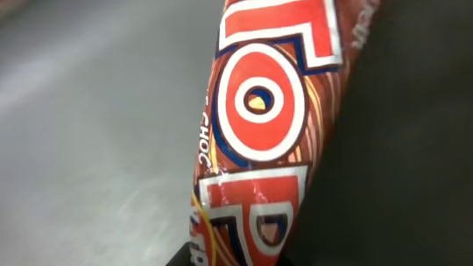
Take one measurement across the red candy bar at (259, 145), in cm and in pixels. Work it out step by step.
True size ~ 3.0 cm
Endpoints: (201, 126), (316, 165)
Size in pixels = sqrt((316 - 201)**2 + (165 - 126)**2) = 121 px
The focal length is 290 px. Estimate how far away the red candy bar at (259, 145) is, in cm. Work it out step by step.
Distance = focal length * true size / size in pixels = 290 * 3.0 / 121 = 7.2 cm
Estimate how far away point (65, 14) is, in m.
0.100
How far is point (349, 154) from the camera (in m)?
0.106
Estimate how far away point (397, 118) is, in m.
0.104
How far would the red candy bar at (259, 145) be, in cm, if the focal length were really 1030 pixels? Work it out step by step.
Distance = focal length * true size / size in pixels = 1030 * 3.0 / 121 = 25.5 cm
